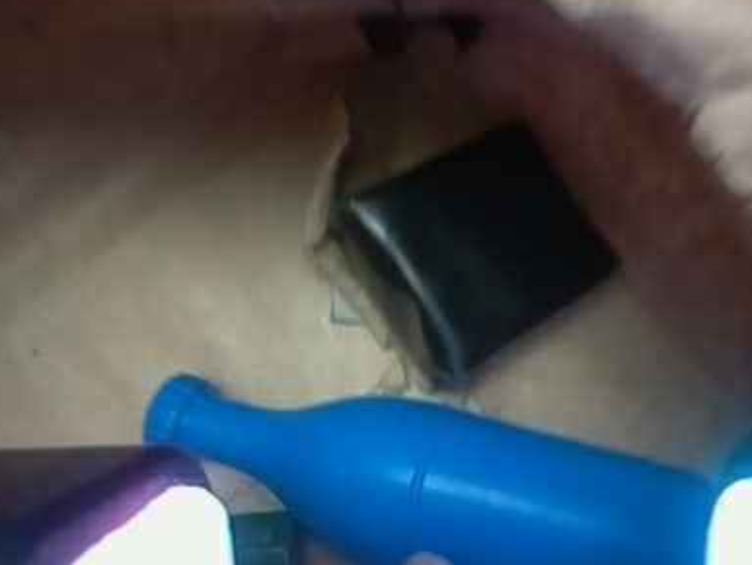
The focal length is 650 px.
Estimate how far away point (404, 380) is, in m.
0.145
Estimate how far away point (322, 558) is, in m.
0.127
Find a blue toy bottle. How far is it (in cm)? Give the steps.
Pixel: (388, 478)
Opposite edges: (415, 552), (454, 409)
Size in the image = sqrt((454 - 415)^2 + (552 - 409)^2) = 148 px
Physical size ≈ 2.6 cm
Distance from the camera = focal length * physical size / size in the image = 650 * 2.6 / 148 = 11.4 cm
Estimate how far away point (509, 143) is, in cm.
13.6
